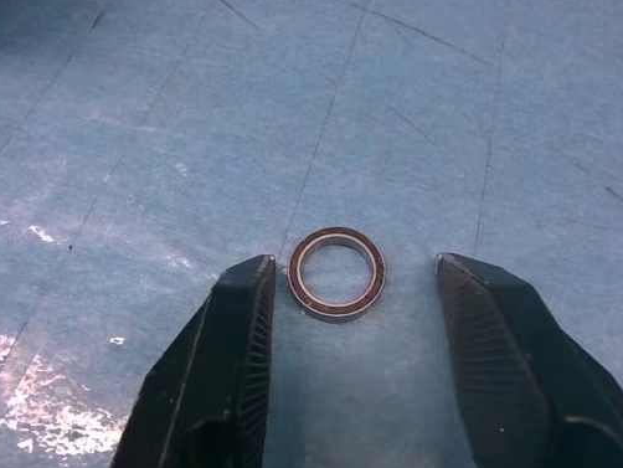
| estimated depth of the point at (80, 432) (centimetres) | 9.3 |
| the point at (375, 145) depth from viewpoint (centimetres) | 12.5 |
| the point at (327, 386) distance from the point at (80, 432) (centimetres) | 4.8 |
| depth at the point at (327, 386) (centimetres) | 9.7 |
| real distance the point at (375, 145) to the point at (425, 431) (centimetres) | 6.7 |
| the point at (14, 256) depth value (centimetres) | 11.1 |
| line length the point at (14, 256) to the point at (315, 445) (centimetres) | 7.9 |
